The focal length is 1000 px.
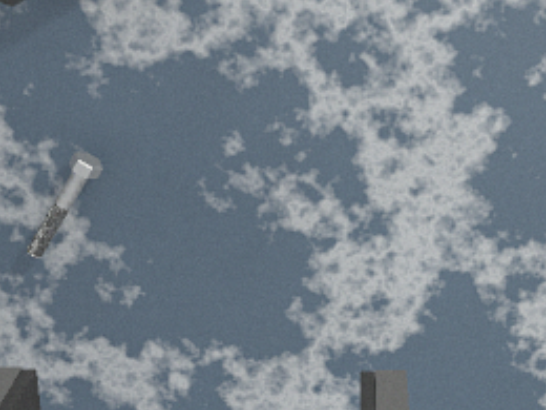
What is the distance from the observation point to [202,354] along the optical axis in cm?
31.0

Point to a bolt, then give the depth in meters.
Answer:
(66, 200), 0.289 meters

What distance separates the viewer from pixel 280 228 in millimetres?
292

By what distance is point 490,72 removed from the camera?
0.27 m

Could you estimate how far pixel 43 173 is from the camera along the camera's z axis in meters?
0.29
